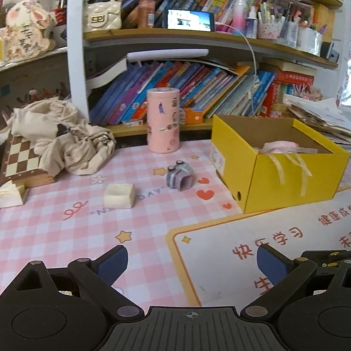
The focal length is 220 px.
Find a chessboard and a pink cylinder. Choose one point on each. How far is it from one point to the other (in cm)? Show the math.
Chessboard: pixel (21, 162), depth ≈ 39.3 cm
Pink cylinder: pixel (163, 121), depth ≈ 51.5 cm
Gap in the image plane ≈ 34.5 cm
Depth gap = 51.5 - 39.3 = 12.2 cm
Straight-line distance = √(gap in the image plane² + depth gap²) = √(34.5² + 12.2²) = 36.6 cm
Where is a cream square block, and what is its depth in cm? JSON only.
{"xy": [119, 195], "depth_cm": 36.9}
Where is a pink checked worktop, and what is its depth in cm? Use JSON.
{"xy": [55, 229], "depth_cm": 32.6}
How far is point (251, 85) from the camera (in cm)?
69.4
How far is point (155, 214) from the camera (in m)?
0.38
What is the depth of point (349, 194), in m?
0.46
